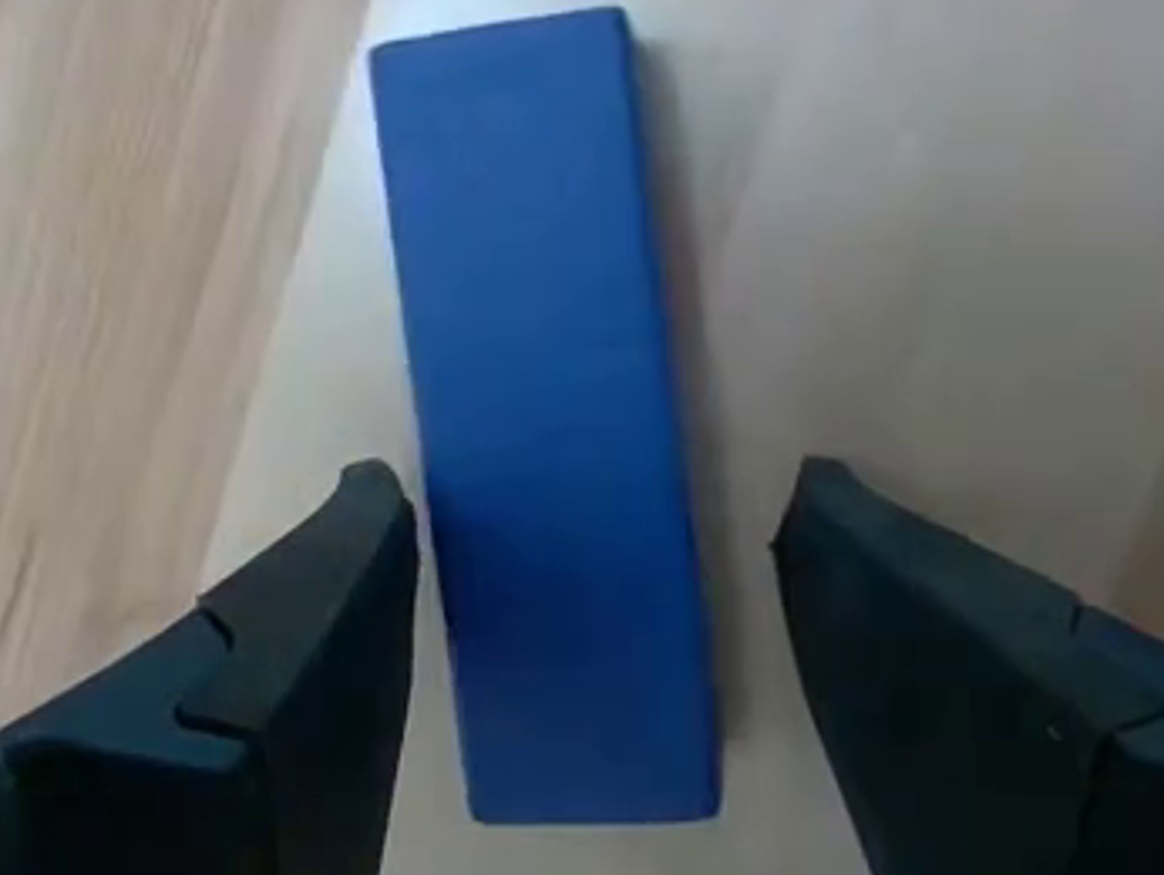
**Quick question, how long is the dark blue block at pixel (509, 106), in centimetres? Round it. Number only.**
8

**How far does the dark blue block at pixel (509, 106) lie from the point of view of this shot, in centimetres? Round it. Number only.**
10

